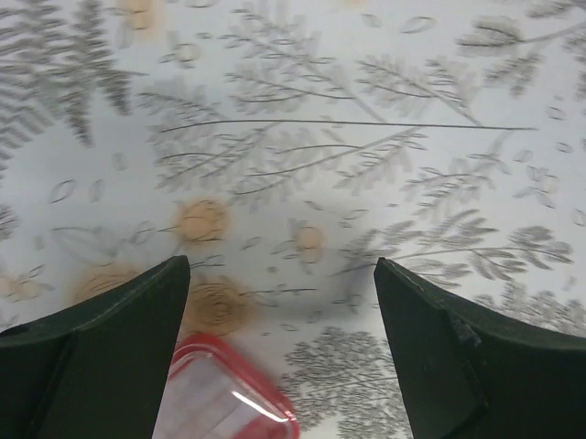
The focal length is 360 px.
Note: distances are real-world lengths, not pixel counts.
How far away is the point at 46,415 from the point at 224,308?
0.094 m

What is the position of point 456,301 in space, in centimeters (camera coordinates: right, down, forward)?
(4.6, 2.1, 9.6)

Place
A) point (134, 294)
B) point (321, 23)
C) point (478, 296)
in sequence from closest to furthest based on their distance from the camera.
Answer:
point (134, 294) → point (321, 23) → point (478, 296)

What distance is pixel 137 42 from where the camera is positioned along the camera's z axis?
0.130 m

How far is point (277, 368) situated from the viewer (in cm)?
16.7

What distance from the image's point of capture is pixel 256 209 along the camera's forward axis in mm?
148

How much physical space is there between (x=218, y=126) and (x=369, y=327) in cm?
11.1

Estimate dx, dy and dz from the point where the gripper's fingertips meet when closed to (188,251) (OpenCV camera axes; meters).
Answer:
(-0.039, -0.006, 0.001)

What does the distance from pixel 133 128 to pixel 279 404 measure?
0.459ft

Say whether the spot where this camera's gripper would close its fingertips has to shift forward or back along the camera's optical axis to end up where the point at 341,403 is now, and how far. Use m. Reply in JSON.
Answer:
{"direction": "forward", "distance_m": 0.025}

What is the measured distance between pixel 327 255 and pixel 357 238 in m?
0.015

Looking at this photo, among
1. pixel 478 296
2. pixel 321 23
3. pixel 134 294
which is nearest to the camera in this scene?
pixel 134 294

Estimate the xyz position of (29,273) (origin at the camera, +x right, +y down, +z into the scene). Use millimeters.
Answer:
(-106, 21, 148)

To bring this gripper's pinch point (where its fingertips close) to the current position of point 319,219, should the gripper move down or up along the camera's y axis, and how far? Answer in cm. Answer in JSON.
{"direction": "up", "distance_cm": 1.9}

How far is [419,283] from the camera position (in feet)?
0.367

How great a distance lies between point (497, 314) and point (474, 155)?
0.277ft

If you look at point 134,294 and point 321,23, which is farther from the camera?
point 321,23

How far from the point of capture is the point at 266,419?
0.173 meters

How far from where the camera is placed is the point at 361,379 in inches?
6.76

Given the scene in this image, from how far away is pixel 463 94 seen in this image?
0.467 ft

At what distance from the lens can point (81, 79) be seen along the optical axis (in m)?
0.131

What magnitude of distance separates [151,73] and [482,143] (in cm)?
13.4

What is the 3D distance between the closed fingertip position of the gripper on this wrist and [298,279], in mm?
12

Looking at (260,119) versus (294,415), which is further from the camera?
(294,415)

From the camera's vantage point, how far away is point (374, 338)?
0.547 feet

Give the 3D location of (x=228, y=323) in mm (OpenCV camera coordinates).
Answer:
(-25, 45, 160)

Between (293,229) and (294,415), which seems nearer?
(293,229)
